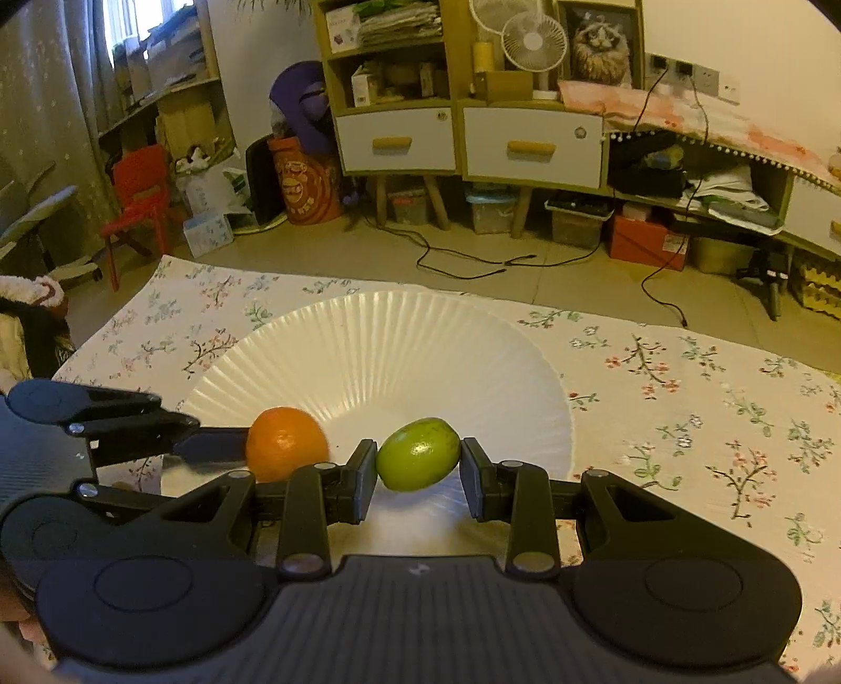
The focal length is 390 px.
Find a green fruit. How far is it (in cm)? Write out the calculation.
Location: (418, 454)
Opposite edges: (404, 426), (433, 484)
Apparent span = √((433 − 404)² + (484 − 426)²) = 65 px
Physical span ≈ 2.4 cm
Distance from the camera = focal length × physical span ÷ apparent span = 390 × 2.4 ÷ 65 = 14.4 cm
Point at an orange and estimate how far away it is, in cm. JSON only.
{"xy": [287, 442], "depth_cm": 16.5}
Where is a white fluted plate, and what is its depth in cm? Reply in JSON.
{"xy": [421, 342], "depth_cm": 24.1}
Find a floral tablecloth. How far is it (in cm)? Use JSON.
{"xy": [684, 395], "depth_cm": 20.8}
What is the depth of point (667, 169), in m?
0.723
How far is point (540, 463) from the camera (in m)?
0.161
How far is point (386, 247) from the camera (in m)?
1.130
